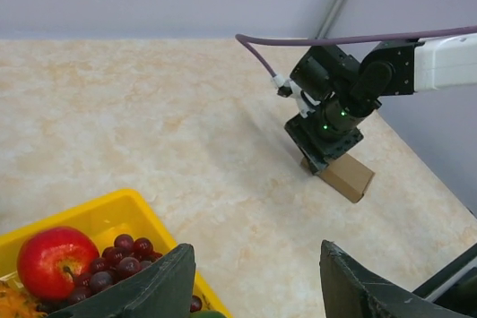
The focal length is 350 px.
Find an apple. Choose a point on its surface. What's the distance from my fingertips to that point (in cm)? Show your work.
Where the fingertips would meet: at (256, 250), depth ≈ 14.9 cm
Apple: at (56, 254), depth ≈ 34.3 cm
Forward = object depth - fingertip depth = 34.3 - 14.9 = 19.4 cm
Right of the fingertips ≈ -19.5 cm
Down from the fingertips ≈ 2.9 cm
Total distance = √(forward² + right² + down²) = √(19.4² + (-19.5)² + 2.9²) = 27.7 cm
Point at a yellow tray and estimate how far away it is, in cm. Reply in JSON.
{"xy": [118, 213], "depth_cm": 44.8}
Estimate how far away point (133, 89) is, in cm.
63.7
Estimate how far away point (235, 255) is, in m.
0.509
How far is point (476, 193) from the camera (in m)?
0.823
